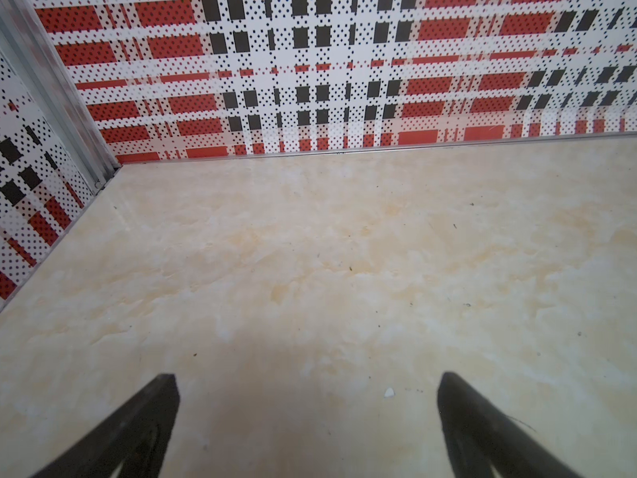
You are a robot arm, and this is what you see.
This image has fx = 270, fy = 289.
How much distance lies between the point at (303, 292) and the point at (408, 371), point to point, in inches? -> About 3.9 in apart.
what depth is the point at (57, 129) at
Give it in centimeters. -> Its depth is about 35.8 cm.
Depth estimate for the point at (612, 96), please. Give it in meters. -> Roughly 0.465 m from the viewpoint.
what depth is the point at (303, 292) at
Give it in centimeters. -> Close to 24.3 cm.
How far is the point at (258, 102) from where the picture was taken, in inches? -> Roughly 16.2 in from the viewpoint.
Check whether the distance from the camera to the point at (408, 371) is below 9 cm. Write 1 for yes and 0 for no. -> 0
